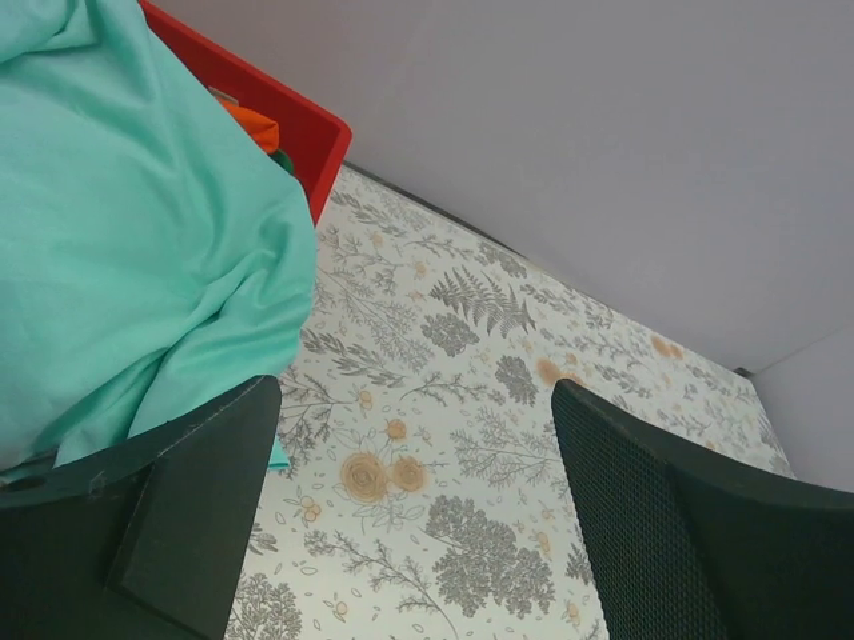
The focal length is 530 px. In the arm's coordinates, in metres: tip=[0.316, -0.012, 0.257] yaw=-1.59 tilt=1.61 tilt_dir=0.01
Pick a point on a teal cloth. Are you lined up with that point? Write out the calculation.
Teal cloth: at (158, 239)
Going straight down, the gripper lands at: (194, 592)
Error right in the picture ≈ -0.090 m
Error up in the picture ≈ 0.139 m
Picture right, in the arm's axes = (cos(yaw), sin(yaw)) = (cos(-1.59), sin(-1.59)) = (-0.019, -1.000)
Picture up, in the arm's axes = (-sin(yaw), cos(yaw)) = (1.000, -0.019)
Move = error right * picture right + error up * picture up = -0.090 * (-0.019, -1.000) + 0.139 * (1.000, -0.019) = (0.141, 0.087) m
New position = tip + move = (0.316, -0.012) + (0.141, 0.087) = (0.457, 0.075) m
Distance to move = sqrt(0.141^2 + 0.087^2) = 0.166 m
Lined up (within 0.02 m)? 0.166 >= 0.02, so no
